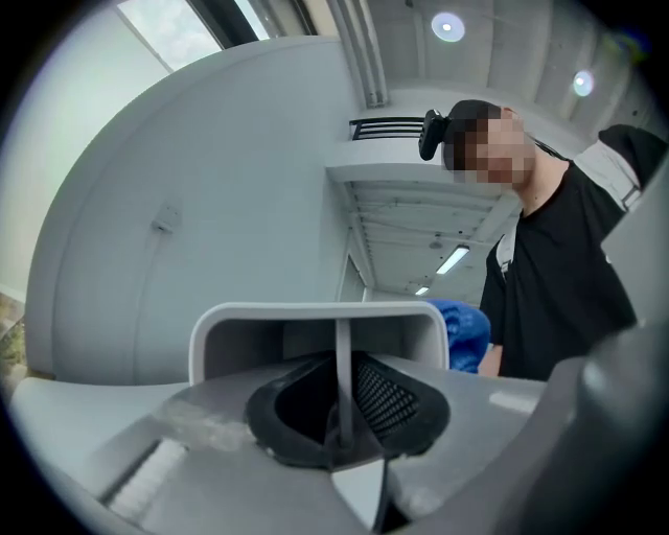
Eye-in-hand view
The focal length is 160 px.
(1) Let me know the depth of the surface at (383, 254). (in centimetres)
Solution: 329.2 cm
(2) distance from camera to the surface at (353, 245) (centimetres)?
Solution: 271.1 cm
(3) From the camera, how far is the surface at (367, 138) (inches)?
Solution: 62.2 in
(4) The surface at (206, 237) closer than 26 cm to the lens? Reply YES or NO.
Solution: NO
